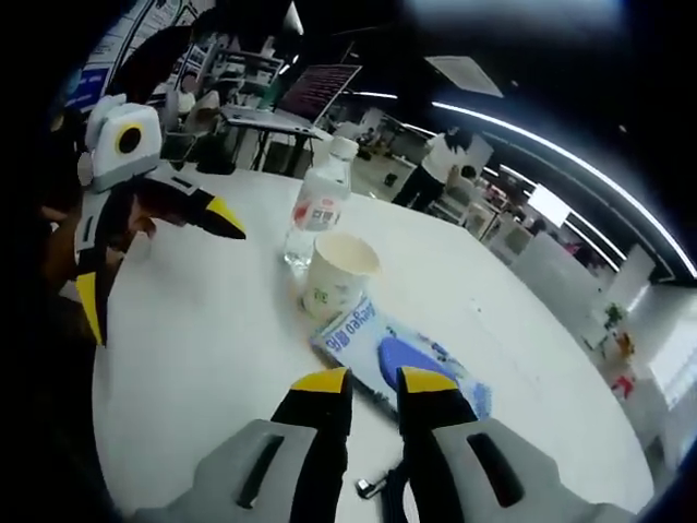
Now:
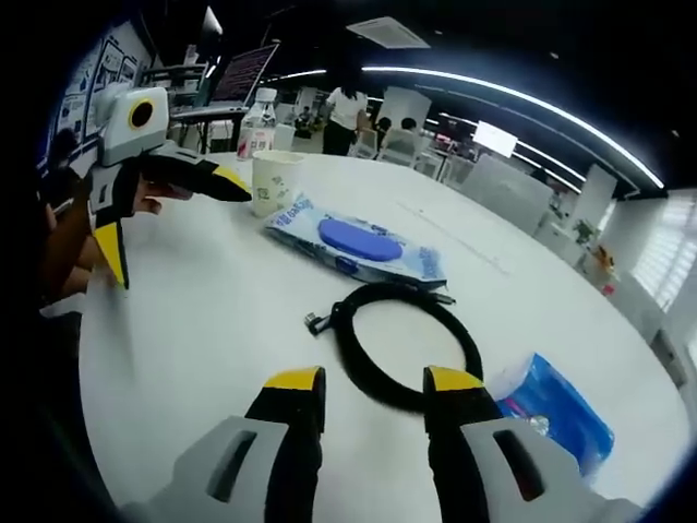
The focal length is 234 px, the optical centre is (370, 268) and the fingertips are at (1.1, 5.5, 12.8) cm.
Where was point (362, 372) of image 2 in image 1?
out of view
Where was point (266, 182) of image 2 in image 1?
[327, 286]
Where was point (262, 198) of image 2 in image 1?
[318, 299]
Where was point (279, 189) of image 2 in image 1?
[342, 297]
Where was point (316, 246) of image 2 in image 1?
[378, 394]
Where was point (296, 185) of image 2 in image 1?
[361, 288]
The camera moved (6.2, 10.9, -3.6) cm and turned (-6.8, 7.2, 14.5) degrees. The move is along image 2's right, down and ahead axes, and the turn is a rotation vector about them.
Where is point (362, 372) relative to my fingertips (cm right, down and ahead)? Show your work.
Same point in image 1: out of view, so can't triangulate
Depth ≈ 14.5 cm
Right of the camera ≈ -0.6 cm
Down from the camera ≈ 7.0 cm
From the fingertips = (right, down, depth) - fingertips = (-0.6, 7.0, 14.5) - (1.1, 5.5, 12.8) = (-1.7, 1.5, 1.7) cm
Between the fingers? no
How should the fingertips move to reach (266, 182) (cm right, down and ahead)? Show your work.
Same point in image 1: (327, 286)
Lens distortion: too large to triangulate
Depth ≈ 24.8 cm
Right of the camera ≈ -12.6 cm
Down from the camera ≈ -10.3 cm
From the fingertips = (right, down, depth) - fingertips = (-12.6, -10.3, 24.8) - (1.1, 5.5, 12.8) = (-13.7, -15.8, 12.0) cm
Between the fingers? no
